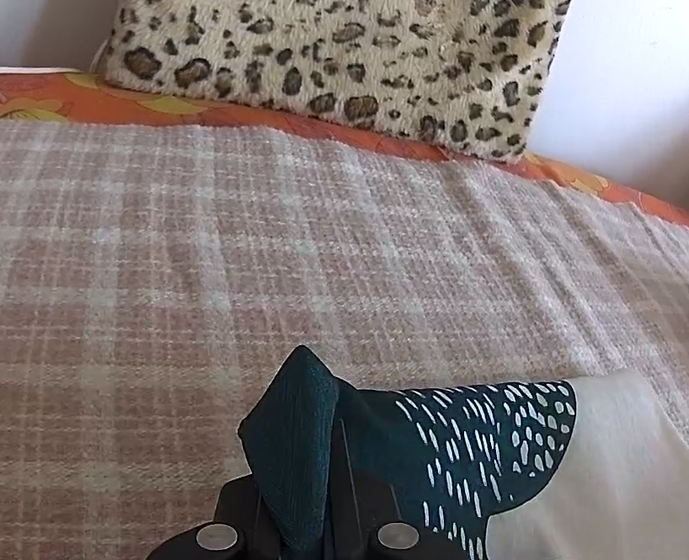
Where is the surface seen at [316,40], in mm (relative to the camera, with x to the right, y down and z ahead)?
(-18, -176, 351)

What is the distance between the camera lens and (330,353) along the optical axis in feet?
0.70

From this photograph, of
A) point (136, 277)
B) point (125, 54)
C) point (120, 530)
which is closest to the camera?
point (120, 530)

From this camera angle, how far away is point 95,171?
0.817ft

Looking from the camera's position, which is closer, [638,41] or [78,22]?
[78,22]

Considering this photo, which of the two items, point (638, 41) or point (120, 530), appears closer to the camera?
point (120, 530)

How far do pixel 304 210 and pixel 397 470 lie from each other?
179 mm

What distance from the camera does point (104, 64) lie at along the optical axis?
13.28 inches

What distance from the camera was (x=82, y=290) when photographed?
0.19m

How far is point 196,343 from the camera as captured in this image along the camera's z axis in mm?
195

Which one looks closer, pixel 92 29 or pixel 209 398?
pixel 209 398

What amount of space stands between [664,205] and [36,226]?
2.380 feet

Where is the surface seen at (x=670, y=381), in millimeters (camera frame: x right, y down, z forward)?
(221, 65, 294)

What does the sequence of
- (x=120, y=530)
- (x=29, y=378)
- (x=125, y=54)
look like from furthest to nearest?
(x=125, y=54) → (x=29, y=378) → (x=120, y=530)

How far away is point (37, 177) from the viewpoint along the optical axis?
23.1 centimetres

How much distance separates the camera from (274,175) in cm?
29.5

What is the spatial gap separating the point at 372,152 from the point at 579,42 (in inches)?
13.64

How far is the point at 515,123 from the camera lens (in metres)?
0.43

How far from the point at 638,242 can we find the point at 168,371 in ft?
1.44

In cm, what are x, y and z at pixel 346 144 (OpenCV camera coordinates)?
(0.2, -9.4, 35.1)

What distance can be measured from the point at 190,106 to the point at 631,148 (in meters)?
0.61

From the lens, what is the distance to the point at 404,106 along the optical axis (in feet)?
1.27

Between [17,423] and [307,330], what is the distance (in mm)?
123
